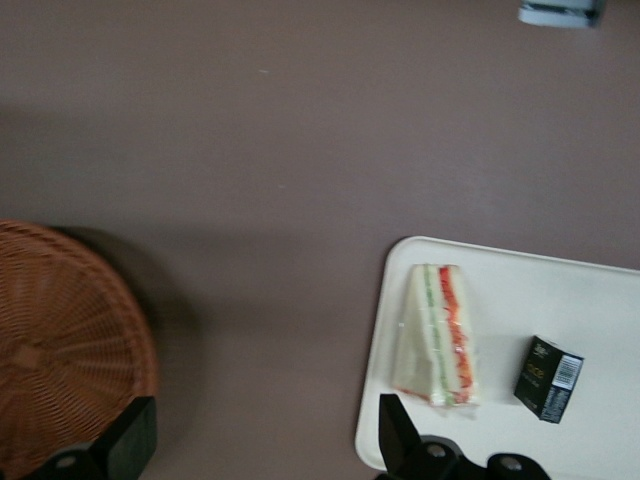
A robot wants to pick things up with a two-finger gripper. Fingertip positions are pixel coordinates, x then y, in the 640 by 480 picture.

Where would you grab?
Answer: [[531, 415], [552, 335]]

